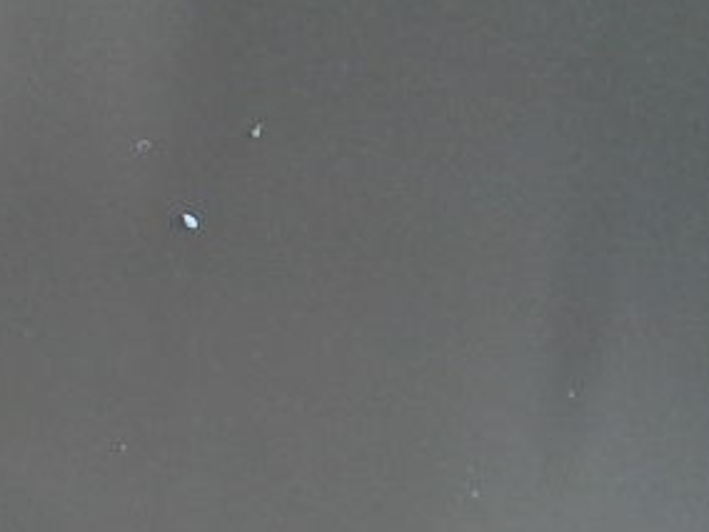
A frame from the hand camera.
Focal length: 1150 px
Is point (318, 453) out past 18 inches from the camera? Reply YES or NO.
NO

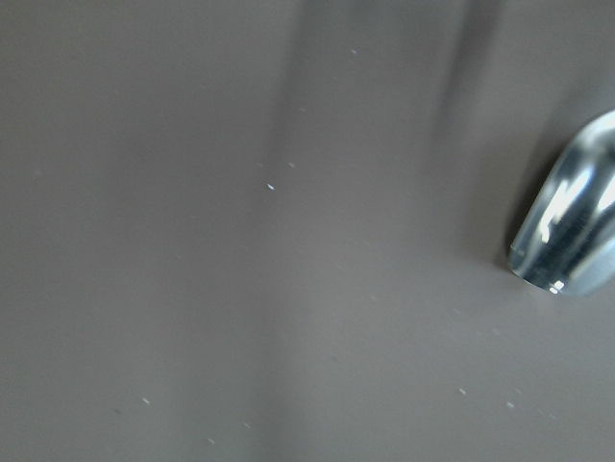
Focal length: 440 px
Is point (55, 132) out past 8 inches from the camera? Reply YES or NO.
YES

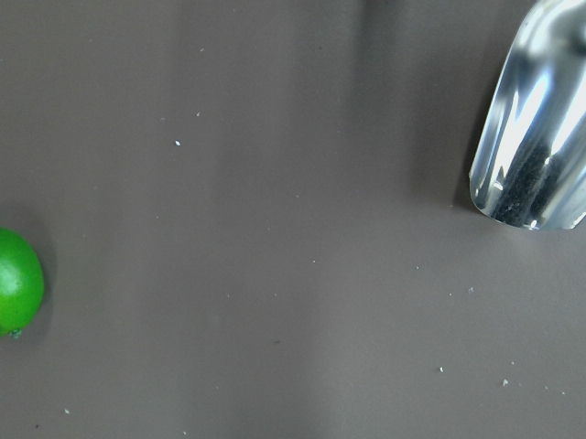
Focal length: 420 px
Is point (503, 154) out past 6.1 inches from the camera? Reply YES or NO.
YES

